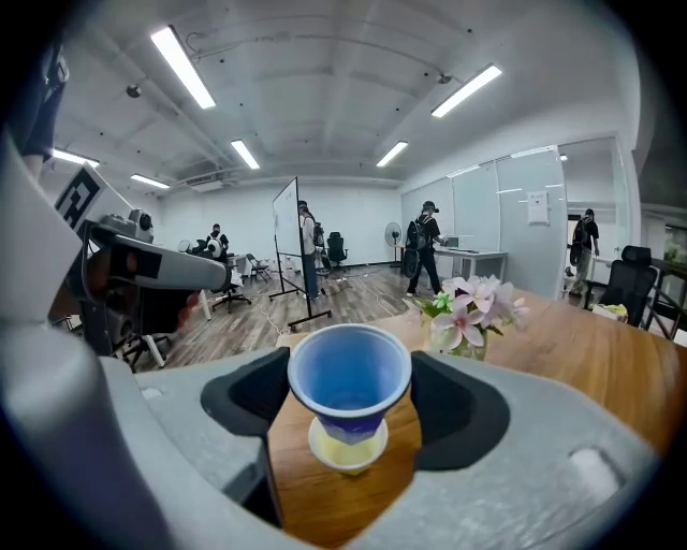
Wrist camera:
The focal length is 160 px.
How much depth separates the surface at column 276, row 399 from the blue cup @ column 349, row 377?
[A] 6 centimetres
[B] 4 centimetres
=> [B] 4 centimetres
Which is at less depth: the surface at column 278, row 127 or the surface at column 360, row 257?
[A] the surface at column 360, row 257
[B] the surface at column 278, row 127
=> [B] the surface at column 278, row 127
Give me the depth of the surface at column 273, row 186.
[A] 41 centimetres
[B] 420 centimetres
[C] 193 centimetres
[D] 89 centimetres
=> [B] 420 centimetres
